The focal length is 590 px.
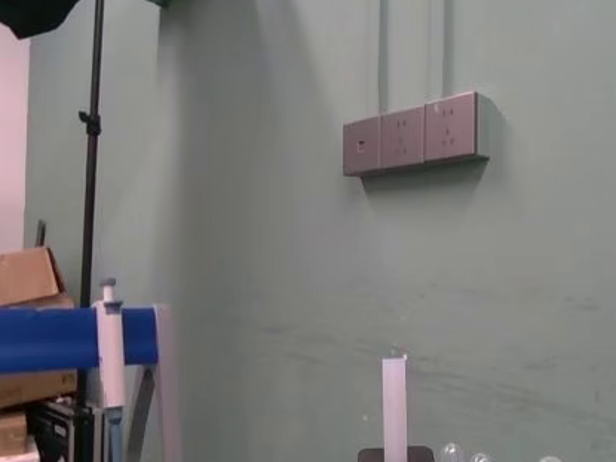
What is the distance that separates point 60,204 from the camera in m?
2.274

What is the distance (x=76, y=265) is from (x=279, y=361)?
48.55 inches

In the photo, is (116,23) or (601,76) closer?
(601,76)

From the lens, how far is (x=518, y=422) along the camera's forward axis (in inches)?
28.89

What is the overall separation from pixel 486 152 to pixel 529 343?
266 mm

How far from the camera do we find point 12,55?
2.637 m

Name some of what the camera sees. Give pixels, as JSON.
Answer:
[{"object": "rod", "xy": [394, 434]}]

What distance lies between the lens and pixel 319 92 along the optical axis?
3.582ft

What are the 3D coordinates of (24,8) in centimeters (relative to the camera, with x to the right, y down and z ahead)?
(-58.1, -45.8, 127.2)

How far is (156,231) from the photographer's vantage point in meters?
1.589

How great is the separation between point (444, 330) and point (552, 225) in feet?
0.734

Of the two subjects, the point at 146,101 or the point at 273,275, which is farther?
the point at 146,101

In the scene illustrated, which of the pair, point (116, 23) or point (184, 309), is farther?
point (116, 23)

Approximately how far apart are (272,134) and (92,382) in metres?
0.858

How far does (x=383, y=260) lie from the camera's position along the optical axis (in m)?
0.940

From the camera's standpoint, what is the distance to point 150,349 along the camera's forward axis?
0.728 metres

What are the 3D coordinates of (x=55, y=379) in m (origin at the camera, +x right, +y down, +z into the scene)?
(-0.786, 0.467, 1.876)

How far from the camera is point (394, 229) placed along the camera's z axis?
0.927 metres
